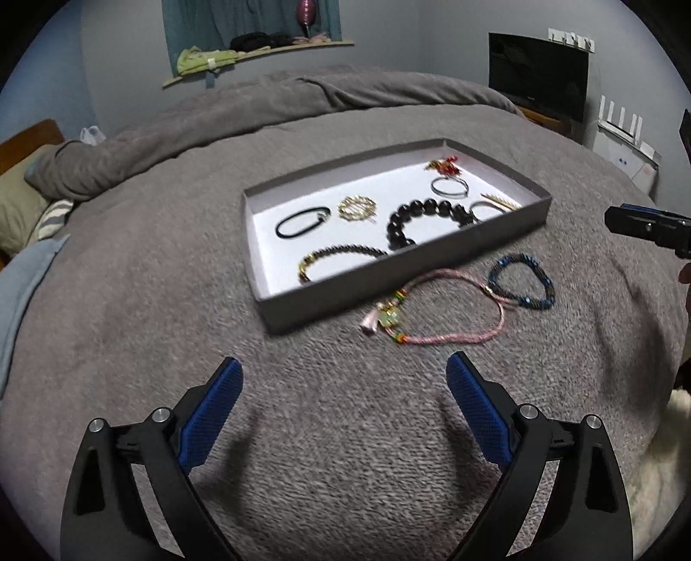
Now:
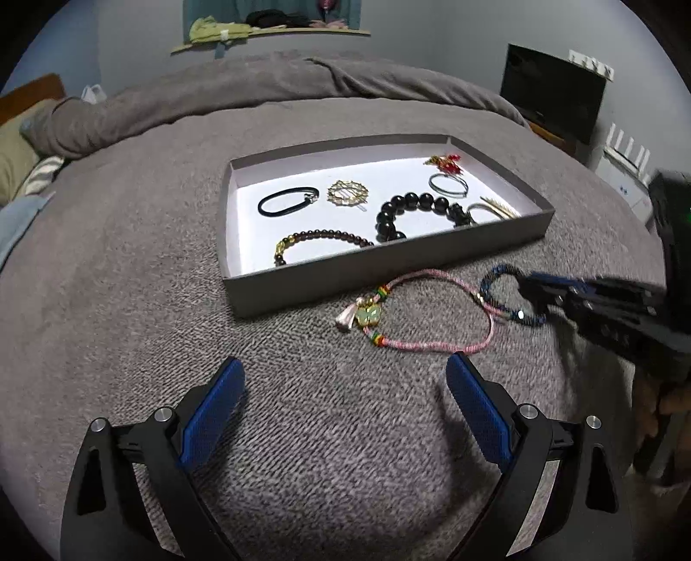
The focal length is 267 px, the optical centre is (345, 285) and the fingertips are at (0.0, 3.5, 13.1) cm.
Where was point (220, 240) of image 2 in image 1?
[246, 265]
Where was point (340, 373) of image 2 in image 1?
[370, 370]
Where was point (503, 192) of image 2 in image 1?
[502, 186]
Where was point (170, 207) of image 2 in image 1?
[191, 240]
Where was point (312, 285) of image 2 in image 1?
[336, 297]
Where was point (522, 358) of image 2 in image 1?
[533, 339]
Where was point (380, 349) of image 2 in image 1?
[403, 346]
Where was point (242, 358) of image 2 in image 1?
[281, 368]
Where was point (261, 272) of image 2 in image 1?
[289, 291]
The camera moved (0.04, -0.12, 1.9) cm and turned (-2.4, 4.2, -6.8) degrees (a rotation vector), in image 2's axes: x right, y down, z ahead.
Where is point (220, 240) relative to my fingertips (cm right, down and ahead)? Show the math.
In image 1: (246, 265)
Lens distortion: small
With the camera's turn undone = (246, 265) rotated by (2.4, -4.2, 6.8) degrees = (226, 240)
Shift in x = 226 - 220 = 6 px, too small to triangulate
Estimated depth ≈ 15.9 cm
Right of the camera ≈ -8.2 cm
Down from the camera ≈ -3.0 cm
Offset = (right, down, depth) - fingertips = (-8.2, -3.0, 15.9) - (0.0, 3.5, 13.1) = (-8.2, -6.5, 2.8) cm
Is that point where the fingertips would close? no
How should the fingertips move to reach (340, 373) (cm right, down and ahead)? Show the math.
In image 1: (370, 370)
Lens distortion: small
With the camera's turn undone = (370, 370) rotated by (2.4, -4.2, 6.8) degrees = (341, 359)
Shift in y = 359 - 373 = -14 px
Pixels from centre = 359 - 285 = 74 px
Depth = (focal length · move down - pixels from centre · move ahead) / shift = (267 · (-0.12) - 74 · 1.9) / (-14) = (-32.04 - 140.6) / (-14) = -172.64 / (-14) = 12.3 cm
Right of the camera = (x - centre x) · depth / focal length = (340 - 345) · 12.3 / 267 = -0.2 cm
Down from the camera = (y - centre y) · depth / focal length = (373 - 285) · 12.3 / 267 = 4.1 cm
Offset = (right, down, depth) - fingertips = (-0.2, 4.1, 12.3) - (0.0, 3.5, 13.1) = (-0.2, 0.6, -0.8) cm
Is that point where the fingertips would close? yes
